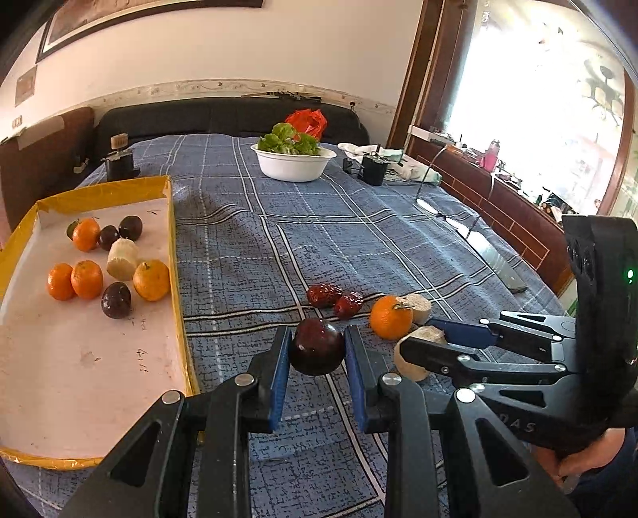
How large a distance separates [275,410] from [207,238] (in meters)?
0.220

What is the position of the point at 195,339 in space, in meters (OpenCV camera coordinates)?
(-0.090, 0.052, 0.159)

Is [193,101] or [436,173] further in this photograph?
[193,101]

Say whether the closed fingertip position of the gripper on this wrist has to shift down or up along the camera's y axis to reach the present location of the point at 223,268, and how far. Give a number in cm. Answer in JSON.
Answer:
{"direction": "up", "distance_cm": 3.4}

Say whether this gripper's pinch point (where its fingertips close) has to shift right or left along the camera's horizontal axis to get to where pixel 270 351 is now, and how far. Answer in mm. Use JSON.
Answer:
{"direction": "left", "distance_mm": 20}

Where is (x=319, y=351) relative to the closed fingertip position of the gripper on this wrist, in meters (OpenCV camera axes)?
(0.001, 0.003, -0.023)

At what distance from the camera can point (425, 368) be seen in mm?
149

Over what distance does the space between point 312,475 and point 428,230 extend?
0.384 meters

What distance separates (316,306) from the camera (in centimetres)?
20.4

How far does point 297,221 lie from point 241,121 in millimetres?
1334

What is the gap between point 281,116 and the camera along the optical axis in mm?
1327

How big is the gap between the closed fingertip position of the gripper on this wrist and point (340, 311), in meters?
0.067

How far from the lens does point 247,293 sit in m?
0.205

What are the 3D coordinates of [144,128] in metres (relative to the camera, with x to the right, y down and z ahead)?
(-1.059, -0.860, 1.038)

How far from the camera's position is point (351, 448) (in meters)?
0.120

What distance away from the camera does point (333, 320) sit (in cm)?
20.1

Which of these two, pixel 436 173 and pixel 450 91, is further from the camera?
pixel 450 91

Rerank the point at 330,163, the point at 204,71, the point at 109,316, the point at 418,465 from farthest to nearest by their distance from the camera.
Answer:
the point at 204,71 > the point at 330,163 > the point at 109,316 > the point at 418,465

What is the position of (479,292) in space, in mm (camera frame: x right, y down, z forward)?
(205, 31, 261)

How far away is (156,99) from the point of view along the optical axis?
108.1 cm

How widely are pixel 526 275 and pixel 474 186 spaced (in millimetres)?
843

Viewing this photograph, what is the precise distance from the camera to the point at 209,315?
0.178m

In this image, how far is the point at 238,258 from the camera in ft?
0.772

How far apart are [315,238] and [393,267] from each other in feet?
0.324

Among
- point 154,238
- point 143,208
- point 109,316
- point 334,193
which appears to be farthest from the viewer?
point 334,193

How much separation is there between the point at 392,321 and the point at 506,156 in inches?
59.68

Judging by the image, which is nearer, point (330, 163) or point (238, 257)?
point (238, 257)
